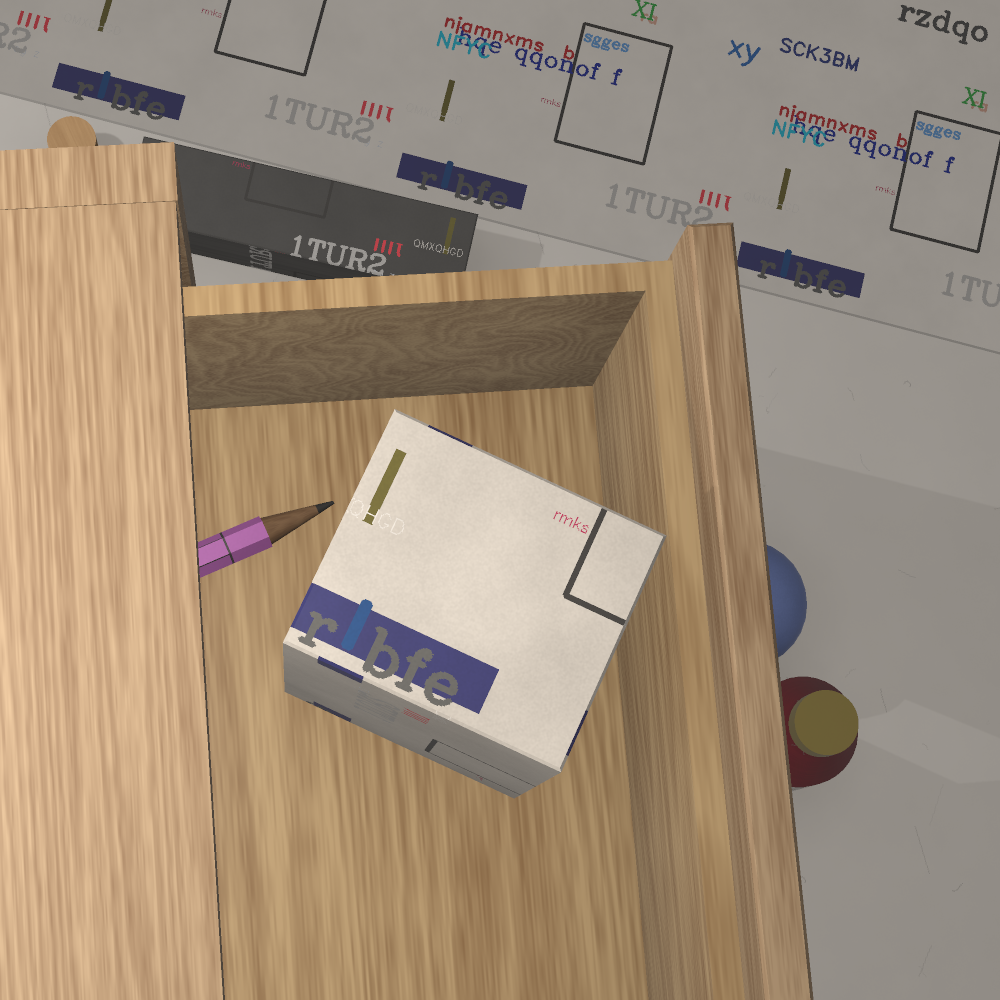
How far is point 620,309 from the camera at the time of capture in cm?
63.1

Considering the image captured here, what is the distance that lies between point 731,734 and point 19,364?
198 mm

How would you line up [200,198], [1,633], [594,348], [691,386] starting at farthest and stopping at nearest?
[200,198] > [594,348] > [691,386] > [1,633]

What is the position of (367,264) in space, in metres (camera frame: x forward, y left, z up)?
(1.188, 0.069, 0.122)

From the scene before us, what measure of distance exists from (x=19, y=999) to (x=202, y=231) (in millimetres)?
708

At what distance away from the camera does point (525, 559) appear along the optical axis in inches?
22.90

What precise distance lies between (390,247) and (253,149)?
0.983 m

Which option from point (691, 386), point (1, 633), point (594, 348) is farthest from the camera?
point (594, 348)

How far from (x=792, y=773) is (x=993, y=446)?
0.259m

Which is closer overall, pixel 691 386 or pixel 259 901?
pixel 691 386

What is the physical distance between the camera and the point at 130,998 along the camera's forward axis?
526 millimetres

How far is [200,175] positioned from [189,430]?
0.658 m

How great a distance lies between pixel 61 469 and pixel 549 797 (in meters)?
0.216

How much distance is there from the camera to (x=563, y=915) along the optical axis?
2.268 feet

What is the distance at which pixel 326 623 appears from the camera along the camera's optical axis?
0.574 m

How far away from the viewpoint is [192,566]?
1.789 ft

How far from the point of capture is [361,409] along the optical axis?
2.343 ft

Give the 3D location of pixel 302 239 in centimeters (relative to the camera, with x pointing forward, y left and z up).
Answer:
(118.7, 10.2, 13.5)

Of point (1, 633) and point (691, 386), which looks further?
point (691, 386)

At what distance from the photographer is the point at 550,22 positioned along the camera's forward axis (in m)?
2.187

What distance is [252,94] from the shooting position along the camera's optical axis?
2148 mm

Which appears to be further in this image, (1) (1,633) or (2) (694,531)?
(2) (694,531)

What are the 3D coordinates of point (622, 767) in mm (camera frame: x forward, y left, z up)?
(701, -38, -82)
